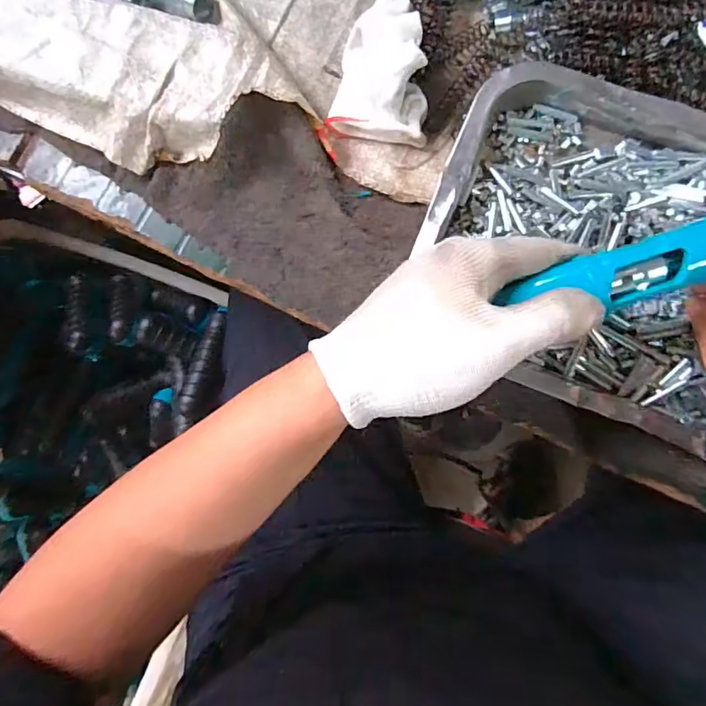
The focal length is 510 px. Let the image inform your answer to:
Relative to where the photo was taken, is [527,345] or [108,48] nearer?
[527,345]

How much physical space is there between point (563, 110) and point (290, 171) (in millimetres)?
180

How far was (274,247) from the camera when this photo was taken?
0.335m

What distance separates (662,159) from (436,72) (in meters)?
0.155

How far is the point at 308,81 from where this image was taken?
1.120 ft

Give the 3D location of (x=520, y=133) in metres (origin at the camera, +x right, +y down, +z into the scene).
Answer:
(0.108, -0.143, 0.309)

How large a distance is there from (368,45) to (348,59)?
2.8cm

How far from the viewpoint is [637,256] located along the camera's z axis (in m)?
0.241

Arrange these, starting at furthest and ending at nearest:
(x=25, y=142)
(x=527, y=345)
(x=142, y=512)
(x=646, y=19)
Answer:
(x=25, y=142) > (x=646, y=19) > (x=142, y=512) > (x=527, y=345)

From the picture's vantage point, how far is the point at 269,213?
1.095ft

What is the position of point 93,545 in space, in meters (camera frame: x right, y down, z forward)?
(-0.123, 0.087, 0.256)

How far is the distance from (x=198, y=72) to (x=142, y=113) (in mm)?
45

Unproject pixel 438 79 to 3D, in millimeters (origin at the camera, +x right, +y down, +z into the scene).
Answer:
(60, -193, 329)

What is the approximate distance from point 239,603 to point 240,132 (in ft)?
1.028

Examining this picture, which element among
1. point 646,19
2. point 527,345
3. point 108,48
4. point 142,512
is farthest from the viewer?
point 108,48

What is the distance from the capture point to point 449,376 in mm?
216

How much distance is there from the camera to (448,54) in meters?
0.331

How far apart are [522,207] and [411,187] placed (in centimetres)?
7.2

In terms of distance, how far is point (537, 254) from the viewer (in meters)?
0.245

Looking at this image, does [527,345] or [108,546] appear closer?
[527,345]

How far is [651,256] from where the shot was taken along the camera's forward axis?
0.240 m

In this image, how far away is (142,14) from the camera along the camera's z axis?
311 mm

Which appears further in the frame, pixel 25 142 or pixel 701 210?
pixel 25 142
